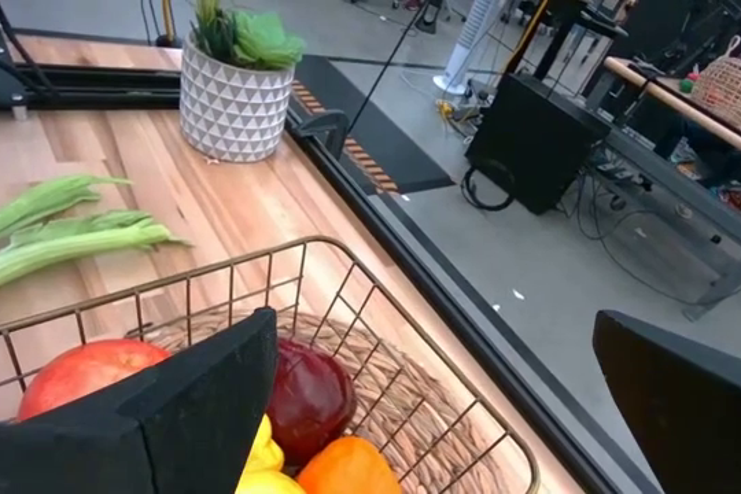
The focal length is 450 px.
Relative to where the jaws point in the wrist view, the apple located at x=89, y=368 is 6.7 centimetres down.
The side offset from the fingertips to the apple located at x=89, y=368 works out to 15.5 centimetres left.
